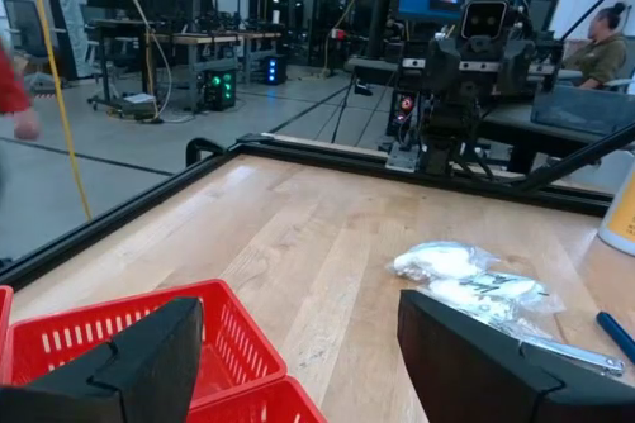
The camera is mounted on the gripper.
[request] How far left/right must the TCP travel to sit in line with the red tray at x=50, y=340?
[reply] I'd say 15.6 cm to the left.
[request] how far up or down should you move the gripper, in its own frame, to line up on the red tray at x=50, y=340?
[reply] Nudge it 11.1 cm down.
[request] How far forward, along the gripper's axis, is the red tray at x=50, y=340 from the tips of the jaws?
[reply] 14.3 cm more.
